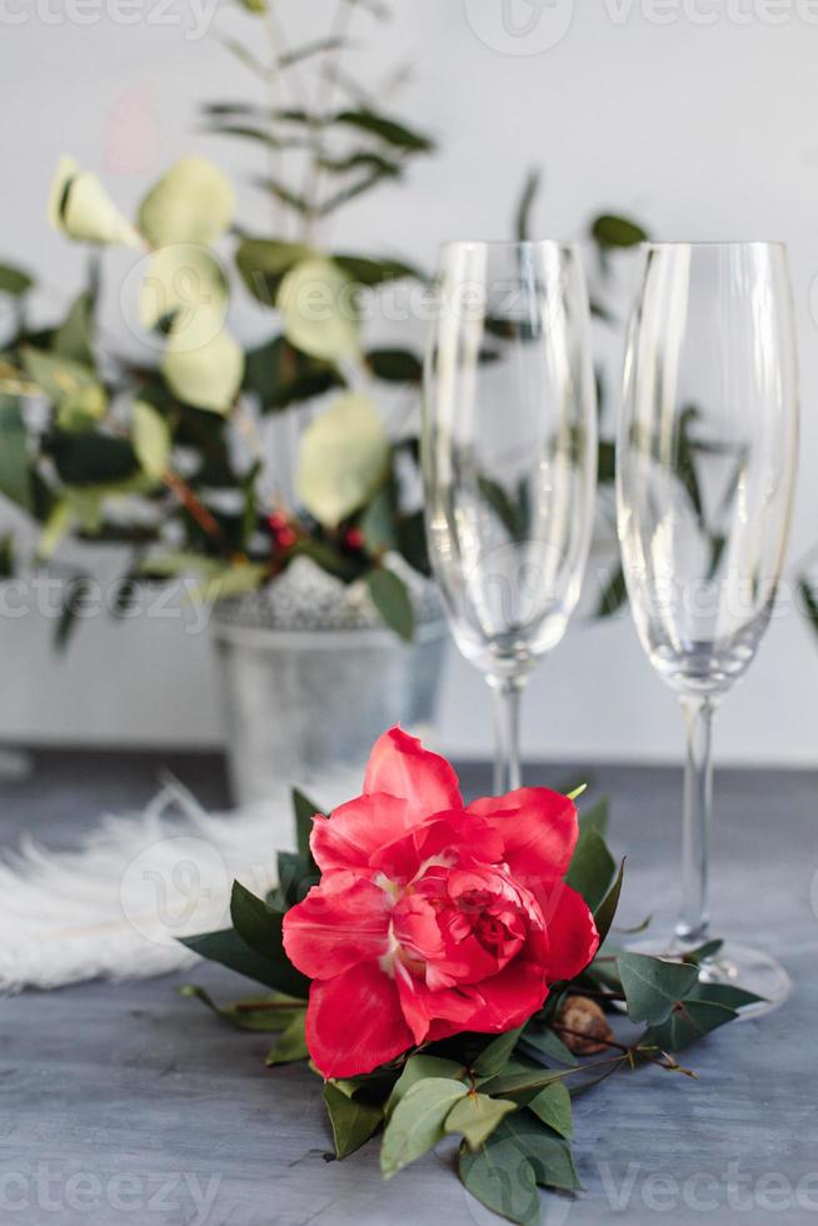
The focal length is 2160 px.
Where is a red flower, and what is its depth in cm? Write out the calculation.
Pixel: (432, 911)
Endpoints: (314, 1058), (537, 788)
Apparent size = √((537 - 314)² + (1058 - 788)²) = 350 px
Real size ≈ 9.9 cm
Depth = focal length × real size / apparent size = 2160 × 9.9 / 350 = 61.1 cm
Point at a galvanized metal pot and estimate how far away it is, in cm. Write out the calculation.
Pixel: (319, 679)
Endpoints: (227, 724), (442, 619)
Apparent size = √((442 - 227)² + (724 - 619)²) = 239 px
Real size ≈ 9.9 cm
Depth = focal length × real size / apparent size = 2160 × 9.9 / 239 = 89.5 cm
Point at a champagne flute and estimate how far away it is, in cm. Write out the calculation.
Pixel: (711, 506)
Endpoints: (704, 975), (711, 243)
Apparent size = √((711 - 704)² + (975 - 243)²) = 732 px
Real size ≈ 22.4 cm
Depth = focal length × real size / apparent size = 2160 × 22.4 / 732 = 66.1 cm
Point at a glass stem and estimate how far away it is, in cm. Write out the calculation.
Pixel: (696, 822)
Endpoints: (693, 942), (701, 699)
Apparent size = √((701 - 693)² + (942 - 699)²) = 243 px
Real size ≈ 7.9 cm
Depth = focal length × real size / apparent size = 2160 × 7.9 / 243 = 70.2 cm
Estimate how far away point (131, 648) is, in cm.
106.4
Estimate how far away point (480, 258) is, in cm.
68.4
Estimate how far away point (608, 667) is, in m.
1.02
